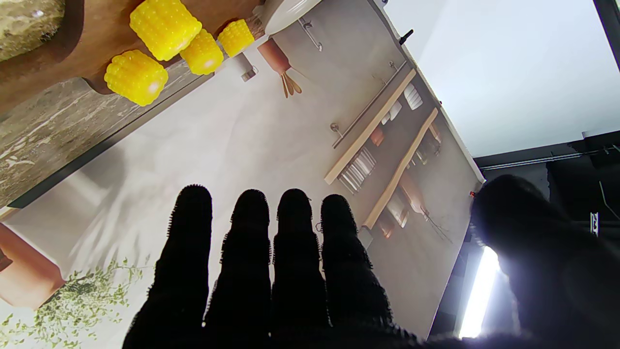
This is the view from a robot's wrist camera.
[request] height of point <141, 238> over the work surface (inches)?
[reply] Approx. 6.9 in
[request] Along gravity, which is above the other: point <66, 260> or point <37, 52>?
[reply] Point <66, 260>
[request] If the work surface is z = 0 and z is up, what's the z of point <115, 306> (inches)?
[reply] Approx. 9.4 in
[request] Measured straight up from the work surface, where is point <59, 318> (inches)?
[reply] Approx. 7.3 in
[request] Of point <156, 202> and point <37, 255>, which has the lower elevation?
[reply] Point <37, 255>
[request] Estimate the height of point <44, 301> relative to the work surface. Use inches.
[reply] Approx. 5.8 in
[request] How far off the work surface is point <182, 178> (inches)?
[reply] Approx. 5.3 in
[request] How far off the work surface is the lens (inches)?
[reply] Approx. 4.7 in
